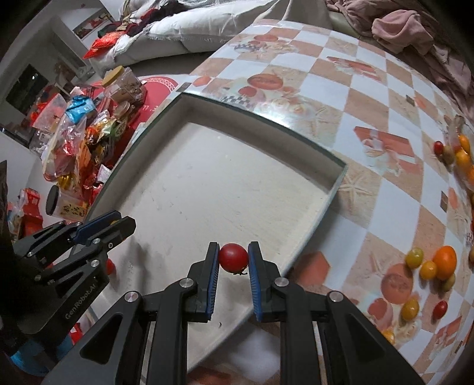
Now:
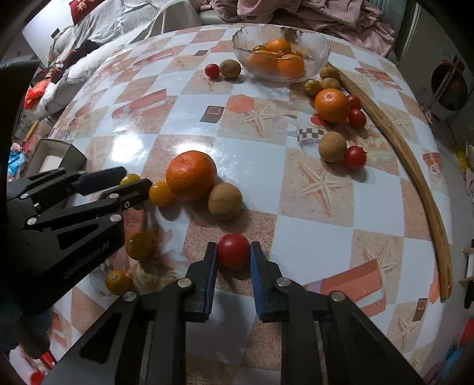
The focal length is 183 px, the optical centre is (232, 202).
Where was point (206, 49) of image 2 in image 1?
[411, 97]
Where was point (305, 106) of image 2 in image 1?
[470, 212]
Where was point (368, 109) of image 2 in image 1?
out of view
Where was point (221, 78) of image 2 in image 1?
[440, 159]
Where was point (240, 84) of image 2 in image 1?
[450, 175]
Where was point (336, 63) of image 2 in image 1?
out of view
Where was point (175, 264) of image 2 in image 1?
[416, 319]
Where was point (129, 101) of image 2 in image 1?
[370, 125]
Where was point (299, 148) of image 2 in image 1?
[465, 248]
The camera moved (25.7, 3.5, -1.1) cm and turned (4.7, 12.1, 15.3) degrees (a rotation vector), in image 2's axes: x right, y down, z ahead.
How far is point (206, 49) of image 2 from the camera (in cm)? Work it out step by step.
Same point in image 1: (411, 97)
Lens distortion: too large to triangulate
Estimated depth ≈ 23.4 cm
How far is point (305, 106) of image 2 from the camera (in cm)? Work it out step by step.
Same point in image 1: (470, 212)
Lens distortion: too large to triangulate
Estimated depth ≈ 16.6 cm
